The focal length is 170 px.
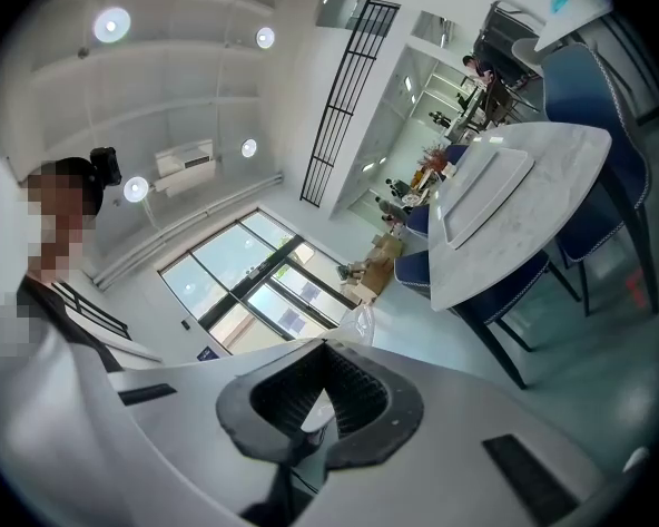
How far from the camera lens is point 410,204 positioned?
3085 millimetres

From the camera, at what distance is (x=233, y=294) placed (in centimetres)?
329.2

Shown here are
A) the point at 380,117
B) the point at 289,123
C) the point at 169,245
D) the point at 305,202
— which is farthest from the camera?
the point at 305,202

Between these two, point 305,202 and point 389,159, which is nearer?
point 305,202

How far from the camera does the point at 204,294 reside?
3.050 meters

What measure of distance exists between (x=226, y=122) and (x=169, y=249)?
3421 millimetres

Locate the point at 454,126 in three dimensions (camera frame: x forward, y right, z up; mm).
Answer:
(3685, 4013, 4288)

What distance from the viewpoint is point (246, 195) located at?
4510 millimetres

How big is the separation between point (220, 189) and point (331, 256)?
12.405 ft

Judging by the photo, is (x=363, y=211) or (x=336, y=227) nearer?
(x=336, y=227)

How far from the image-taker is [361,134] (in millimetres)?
3451

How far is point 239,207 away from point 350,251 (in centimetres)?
345.0

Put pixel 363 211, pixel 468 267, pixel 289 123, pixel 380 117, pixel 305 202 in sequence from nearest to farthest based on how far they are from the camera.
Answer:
pixel 468 267, pixel 380 117, pixel 289 123, pixel 305 202, pixel 363 211

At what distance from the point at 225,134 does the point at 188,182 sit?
5.250 feet

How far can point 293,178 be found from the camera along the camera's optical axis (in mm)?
5092

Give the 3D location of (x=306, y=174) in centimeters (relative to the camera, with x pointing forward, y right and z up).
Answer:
(480.9, -69.9, 276.3)

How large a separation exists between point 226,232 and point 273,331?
289.5cm

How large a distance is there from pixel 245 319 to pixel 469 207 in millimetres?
3747

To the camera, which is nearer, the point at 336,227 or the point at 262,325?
the point at 262,325

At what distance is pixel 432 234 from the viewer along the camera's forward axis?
76.9 centimetres

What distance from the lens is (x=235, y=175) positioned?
175.60 inches

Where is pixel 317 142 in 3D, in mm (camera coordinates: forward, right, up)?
(4014, -307, 3342)

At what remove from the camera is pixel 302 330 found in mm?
3499
